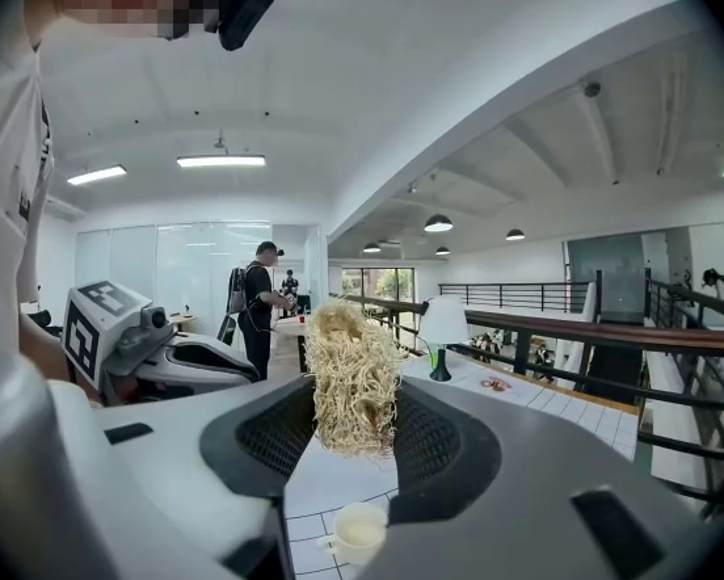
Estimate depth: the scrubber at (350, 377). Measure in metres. 0.091
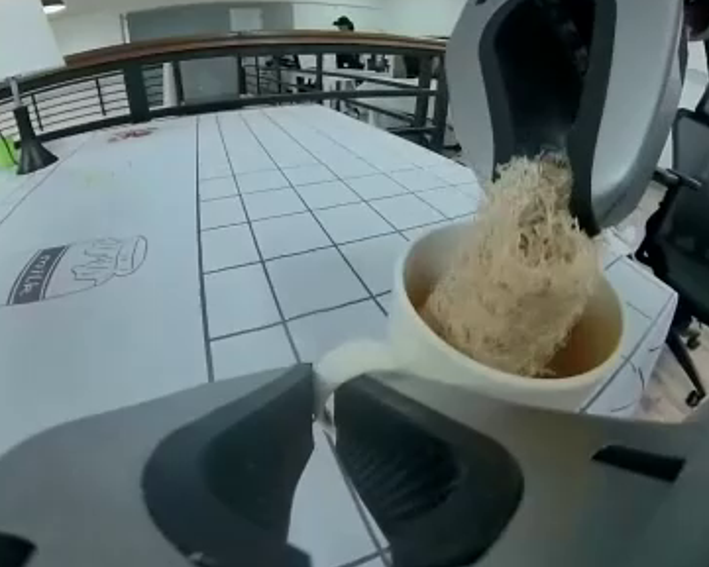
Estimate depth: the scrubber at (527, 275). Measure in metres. 0.076
